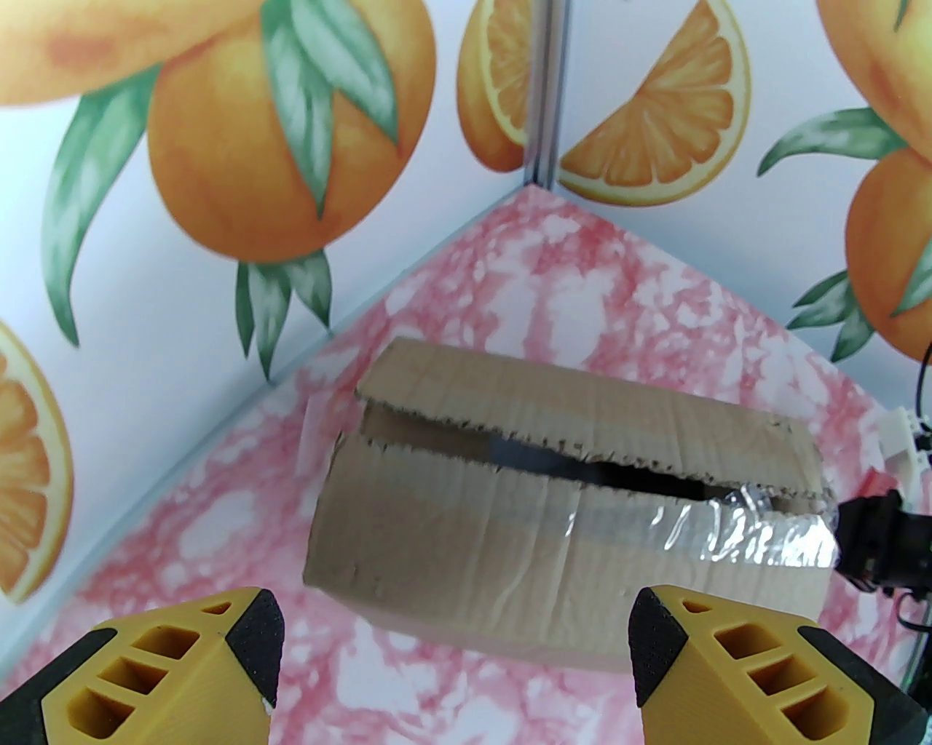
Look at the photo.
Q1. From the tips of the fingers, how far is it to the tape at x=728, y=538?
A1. 141 millimetres.

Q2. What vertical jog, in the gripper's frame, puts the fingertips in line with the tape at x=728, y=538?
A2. Down 53 millimetres.

